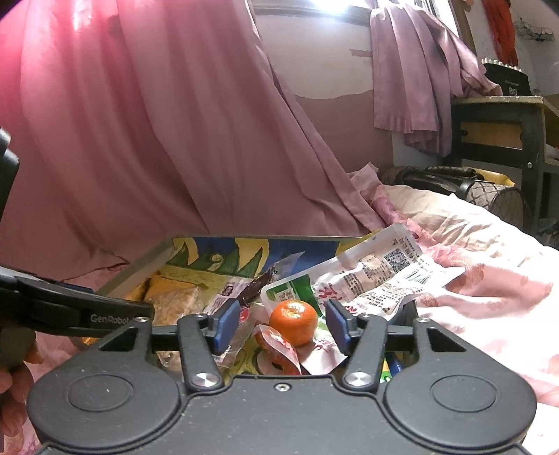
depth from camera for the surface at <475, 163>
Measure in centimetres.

59.0 cm.

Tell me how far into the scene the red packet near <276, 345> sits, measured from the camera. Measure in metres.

It's 0.156 m away.

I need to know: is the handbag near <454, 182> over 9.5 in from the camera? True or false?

true

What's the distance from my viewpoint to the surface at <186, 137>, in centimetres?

Somewhere near 46.6 cm.

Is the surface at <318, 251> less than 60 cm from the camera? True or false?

true

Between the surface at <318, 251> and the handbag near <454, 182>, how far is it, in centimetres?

Just about 33.1 cm.

